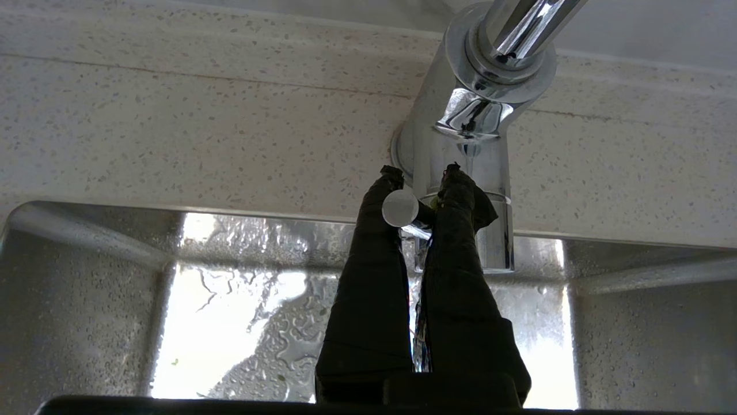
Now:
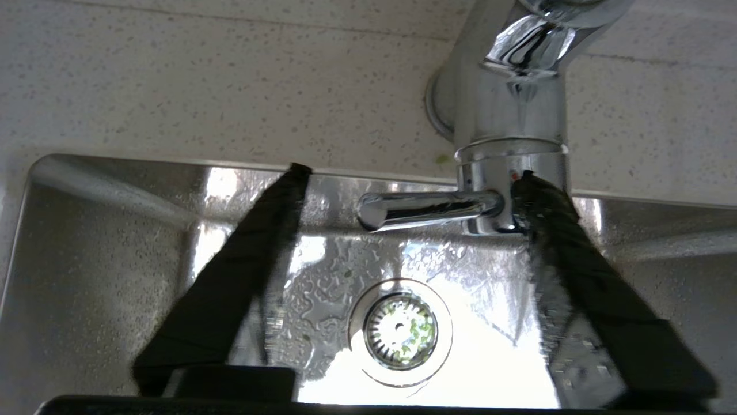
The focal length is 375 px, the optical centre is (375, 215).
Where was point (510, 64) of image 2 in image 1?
[458, 128]
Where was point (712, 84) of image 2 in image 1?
[640, 137]
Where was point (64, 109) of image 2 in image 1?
[47, 159]
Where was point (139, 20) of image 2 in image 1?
[125, 77]
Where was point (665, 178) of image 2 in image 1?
[606, 220]
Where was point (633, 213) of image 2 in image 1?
[584, 250]
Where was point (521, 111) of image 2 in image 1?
[469, 167]
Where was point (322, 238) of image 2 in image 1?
[298, 277]
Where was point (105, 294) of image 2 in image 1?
[75, 339]
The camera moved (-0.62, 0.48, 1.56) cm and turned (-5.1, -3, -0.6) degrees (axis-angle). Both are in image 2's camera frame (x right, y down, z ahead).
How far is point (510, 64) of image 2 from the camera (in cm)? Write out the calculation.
Same point in image 1: (458, 128)
Lens distortion: small
With the camera's turn undone = (458, 128) rotated by (5.1, 3, 0.6) degrees = (482, 92)
Parallax in x = 482 - 510 = -28 px
Pixels from centre = 482 - 375 = 107 px
Depth = (focal length · move right - pixels from centre · move ahead) / parallax = (375 · (-0.62) - 107 · 1.56) / (-28) = (-232.5 - 166.92) / (-28) = -399.42 / (-28) = 14.3 cm
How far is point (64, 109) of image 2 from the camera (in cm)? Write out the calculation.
Same point in image 1: (47, 159)
Lens distortion: too large to triangulate
Depth by eye ≈ 20.5 cm
